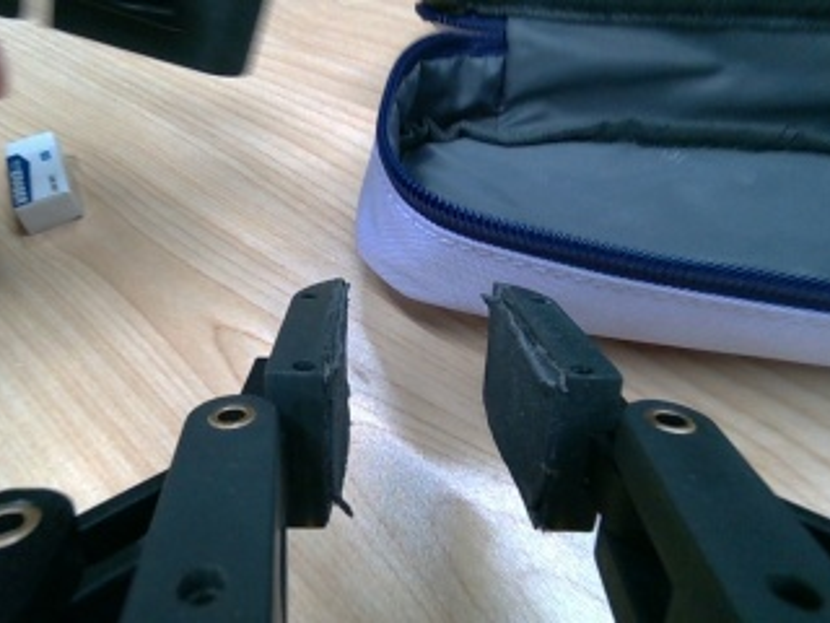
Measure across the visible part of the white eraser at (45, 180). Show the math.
Actual size ≈ 1.8 cm
Edges: (11, 193), (67, 172)
Apparent size = √((67 - 11)² + (193 - 172)²) = 60 px
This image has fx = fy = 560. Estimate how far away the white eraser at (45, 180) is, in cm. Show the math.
Distance from the camera = focal length · actual size / apparent size = 560 · 1.8 / 60 = 16.8 cm
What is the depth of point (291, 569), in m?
0.11
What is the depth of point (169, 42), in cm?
11.4
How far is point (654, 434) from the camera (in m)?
0.07
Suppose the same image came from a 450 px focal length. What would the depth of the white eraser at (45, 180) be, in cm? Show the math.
Distance from the camera = focal length · actual size / apparent size = 450 · 1.8 / 60 = 13.5 cm
